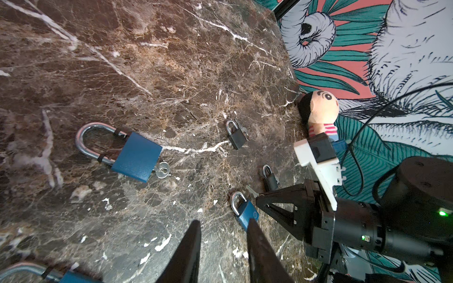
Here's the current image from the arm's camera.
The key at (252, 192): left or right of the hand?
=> right
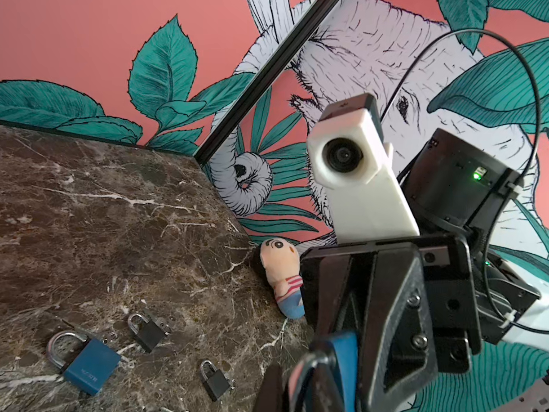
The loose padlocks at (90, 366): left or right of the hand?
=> left
